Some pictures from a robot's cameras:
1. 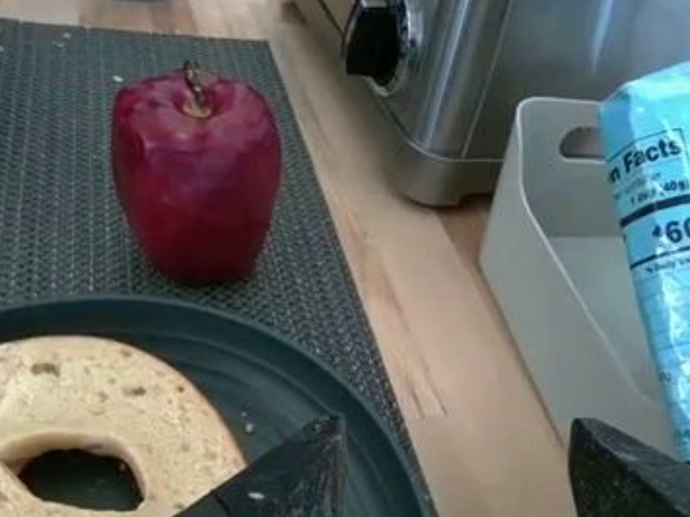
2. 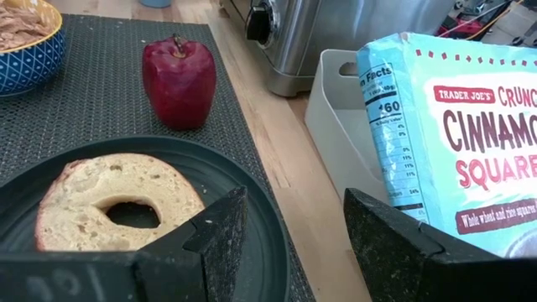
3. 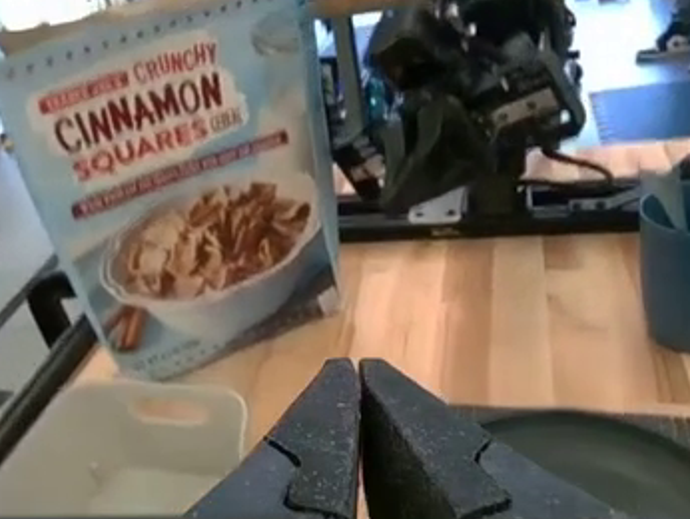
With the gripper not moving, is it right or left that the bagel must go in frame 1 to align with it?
right

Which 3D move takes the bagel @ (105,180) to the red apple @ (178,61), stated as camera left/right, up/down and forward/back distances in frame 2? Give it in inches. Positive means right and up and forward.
[1.6, 3.7, 1.2]

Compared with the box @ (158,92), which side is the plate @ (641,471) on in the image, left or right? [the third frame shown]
right

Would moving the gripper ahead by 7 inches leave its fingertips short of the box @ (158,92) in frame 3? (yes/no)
Yes

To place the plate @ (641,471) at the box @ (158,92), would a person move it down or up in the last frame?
up

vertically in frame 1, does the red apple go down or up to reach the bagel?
down

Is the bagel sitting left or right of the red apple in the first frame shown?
left

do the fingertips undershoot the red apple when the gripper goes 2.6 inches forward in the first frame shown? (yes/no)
Yes

